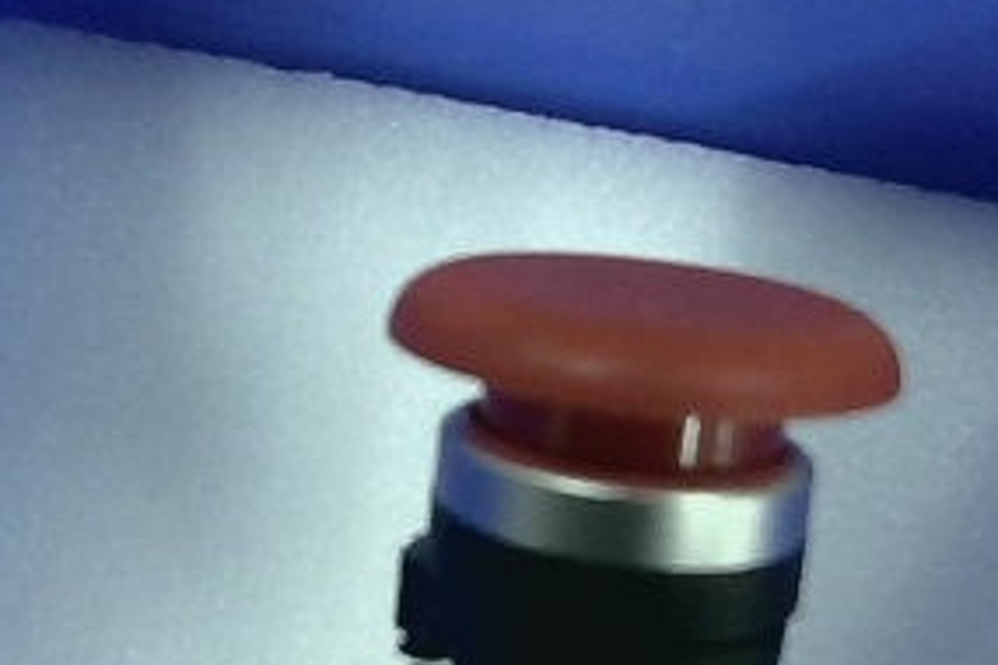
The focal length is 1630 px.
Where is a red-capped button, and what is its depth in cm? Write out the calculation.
Location: (611, 362)
Edge pixels: (405, 345), (897, 386)
Span in pixels = sqrt((897 - 405)^2 + (386 - 345)^2) = 494 px
Actual span ≈ 4.1 cm
Distance from the camera = focal length * actual span / span in pixels = 1630 * 4.1 / 494 = 13.5 cm
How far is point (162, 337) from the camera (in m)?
0.21
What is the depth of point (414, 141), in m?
0.21
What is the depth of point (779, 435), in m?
0.13
